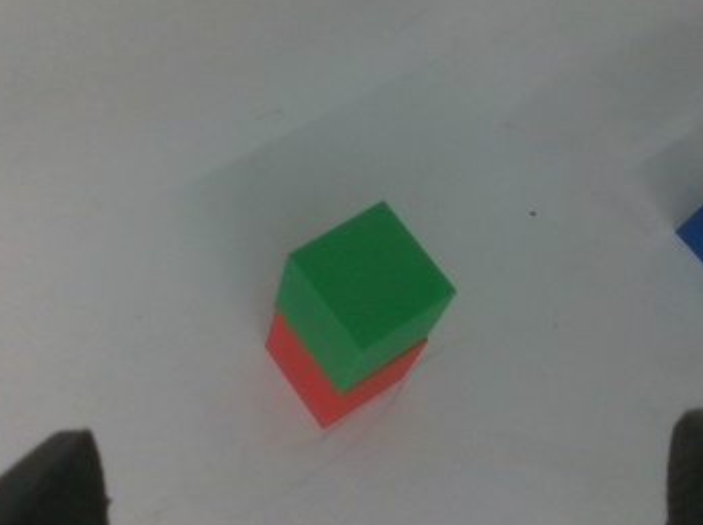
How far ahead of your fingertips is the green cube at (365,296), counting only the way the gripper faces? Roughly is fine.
Around 22 cm.

